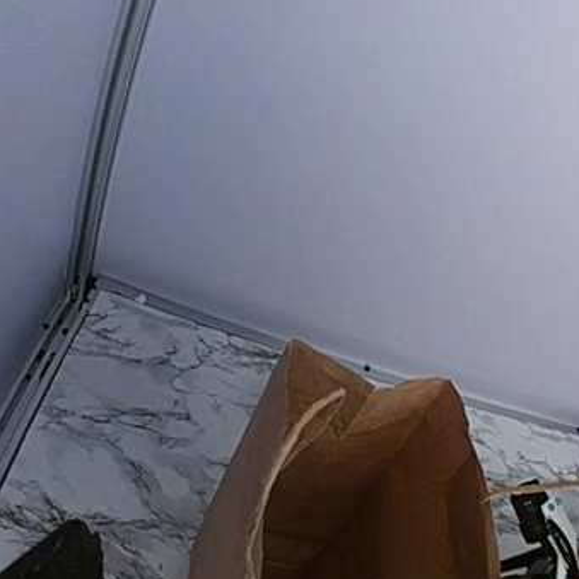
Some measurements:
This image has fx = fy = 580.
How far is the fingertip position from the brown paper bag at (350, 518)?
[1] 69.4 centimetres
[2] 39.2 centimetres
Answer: [2]
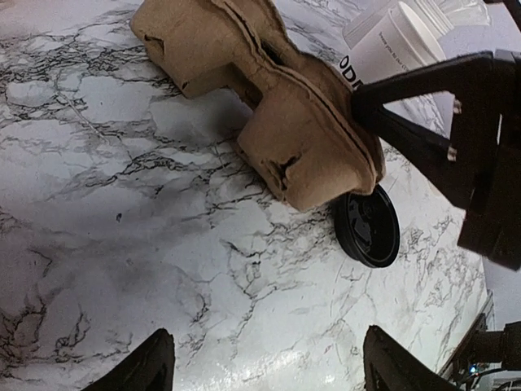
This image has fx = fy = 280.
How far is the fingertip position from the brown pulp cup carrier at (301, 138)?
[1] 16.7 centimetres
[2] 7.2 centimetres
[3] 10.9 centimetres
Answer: [3]
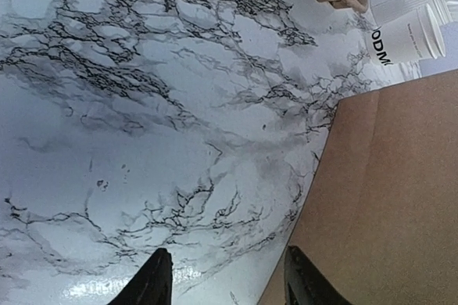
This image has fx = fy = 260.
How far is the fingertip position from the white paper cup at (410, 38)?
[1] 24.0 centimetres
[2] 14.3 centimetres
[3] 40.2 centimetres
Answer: [3]
